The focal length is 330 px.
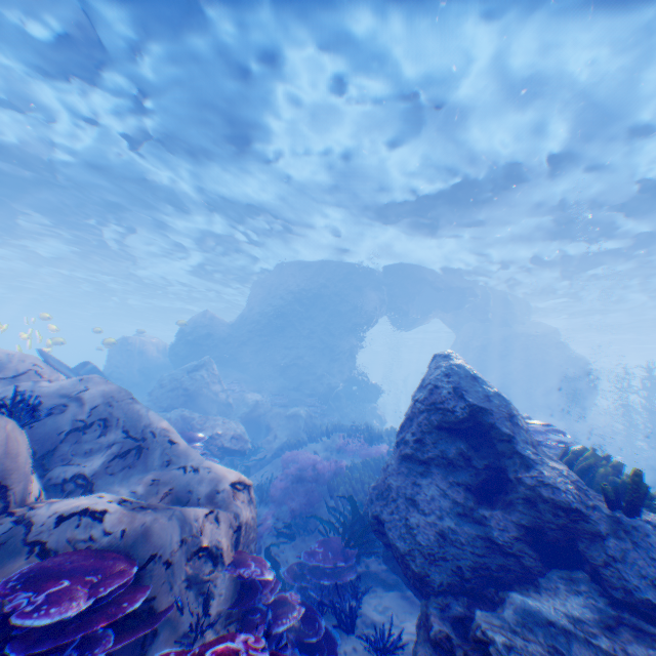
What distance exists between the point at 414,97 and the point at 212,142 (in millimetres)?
7464

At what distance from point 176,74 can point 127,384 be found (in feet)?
59.2

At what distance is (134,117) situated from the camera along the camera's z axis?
1153cm

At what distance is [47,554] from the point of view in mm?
3100

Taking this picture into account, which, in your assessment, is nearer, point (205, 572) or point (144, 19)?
point (205, 572)

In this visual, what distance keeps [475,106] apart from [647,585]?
1168 cm

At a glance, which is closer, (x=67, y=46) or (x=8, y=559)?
(x=8, y=559)

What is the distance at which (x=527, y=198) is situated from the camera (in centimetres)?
1443

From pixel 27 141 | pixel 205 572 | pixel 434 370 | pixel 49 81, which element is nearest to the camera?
pixel 205 572

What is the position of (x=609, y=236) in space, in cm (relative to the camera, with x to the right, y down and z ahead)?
(1464, -477, 1706)

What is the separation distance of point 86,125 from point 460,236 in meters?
17.5

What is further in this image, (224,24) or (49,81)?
(49,81)

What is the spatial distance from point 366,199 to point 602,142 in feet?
28.3

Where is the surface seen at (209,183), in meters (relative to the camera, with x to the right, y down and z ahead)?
(-5.45, -6.63, 15.11)

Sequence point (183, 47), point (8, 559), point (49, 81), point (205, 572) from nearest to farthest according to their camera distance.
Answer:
point (8, 559) → point (205, 572) → point (183, 47) → point (49, 81)

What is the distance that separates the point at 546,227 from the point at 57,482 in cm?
2052

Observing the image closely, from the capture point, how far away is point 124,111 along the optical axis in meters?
11.3

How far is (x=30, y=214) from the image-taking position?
63.9ft

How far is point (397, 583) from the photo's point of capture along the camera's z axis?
5973 millimetres

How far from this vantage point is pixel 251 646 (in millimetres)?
2115

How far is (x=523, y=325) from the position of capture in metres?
26.5

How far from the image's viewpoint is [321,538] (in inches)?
257

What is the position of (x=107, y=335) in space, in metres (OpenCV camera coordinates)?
(-53.83, 1.87, 79.94)
